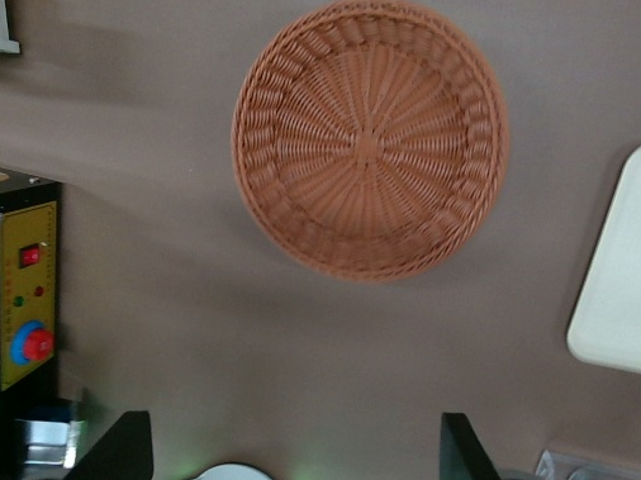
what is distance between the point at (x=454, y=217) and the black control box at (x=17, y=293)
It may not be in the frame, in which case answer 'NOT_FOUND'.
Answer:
roughly 528 millimetres
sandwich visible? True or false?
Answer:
false
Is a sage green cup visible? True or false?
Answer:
false
